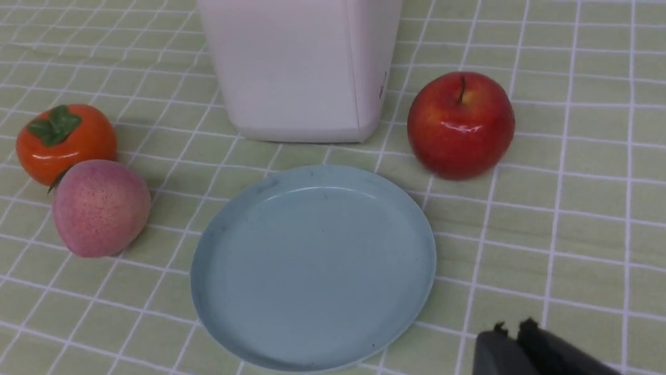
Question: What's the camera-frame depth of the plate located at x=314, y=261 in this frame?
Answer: ~44.2cm

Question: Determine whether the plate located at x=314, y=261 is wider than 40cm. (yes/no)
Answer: no

